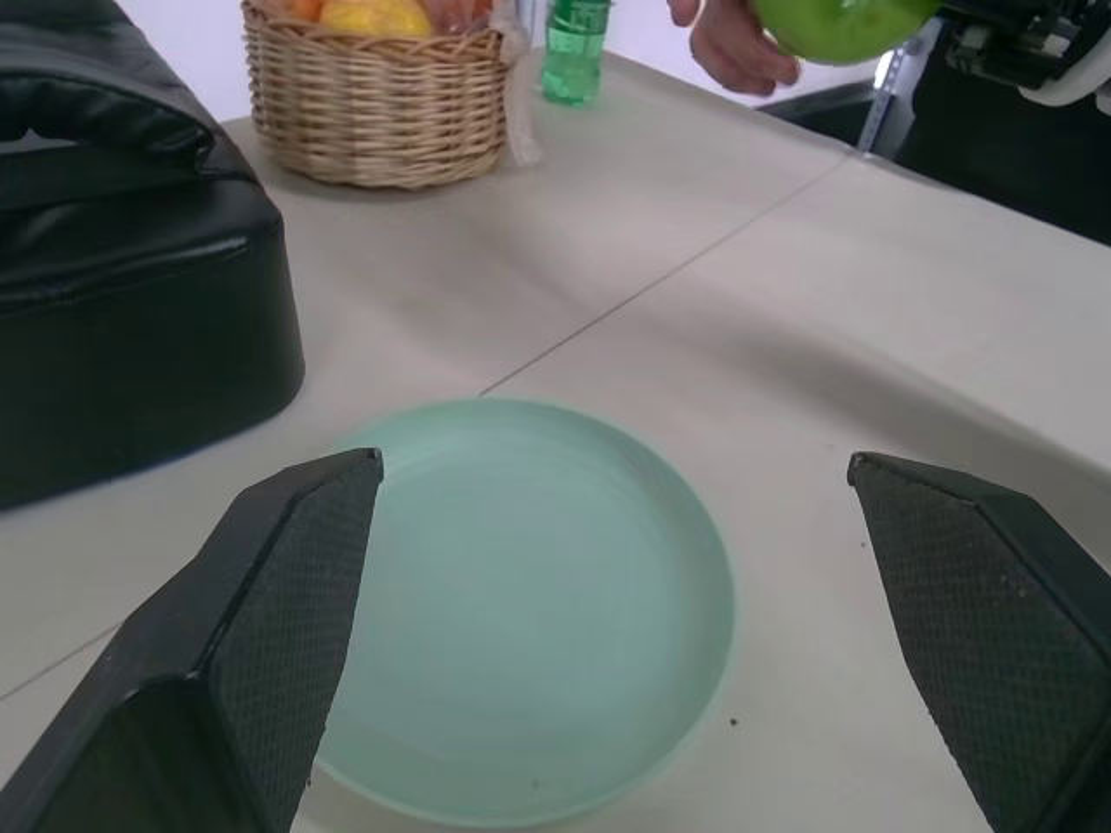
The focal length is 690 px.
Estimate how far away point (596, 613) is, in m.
0.278
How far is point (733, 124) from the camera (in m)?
0.719
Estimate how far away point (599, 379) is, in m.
0.390
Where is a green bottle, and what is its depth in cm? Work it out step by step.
Pixel: (570, 42)
Edges: (545, 46), (600, 54)
Size in the image = √((600 - 545)² + (54 - 46)²) = 56 px
True size ≈ 5.5 cm
Depth = focal length · true size / size in the image = 690 · 5.5 / 56 = 67.8 cm
